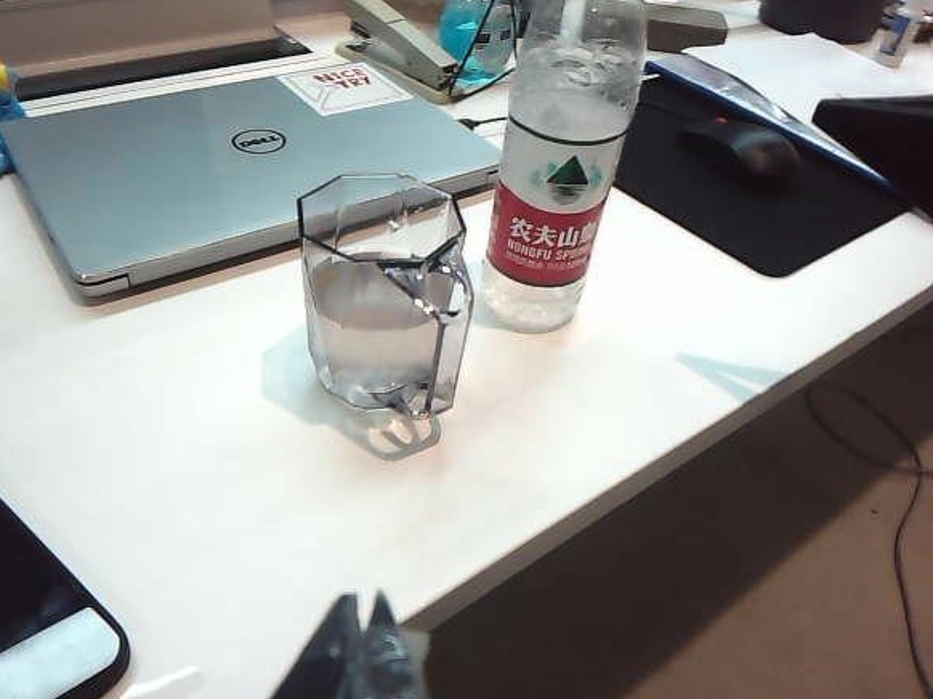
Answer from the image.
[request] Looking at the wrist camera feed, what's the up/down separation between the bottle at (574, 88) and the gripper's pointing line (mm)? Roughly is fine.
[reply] Up 12 mm
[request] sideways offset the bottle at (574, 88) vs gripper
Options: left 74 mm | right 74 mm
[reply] right 74 mm
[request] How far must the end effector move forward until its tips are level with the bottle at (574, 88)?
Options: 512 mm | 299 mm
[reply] 299 mm
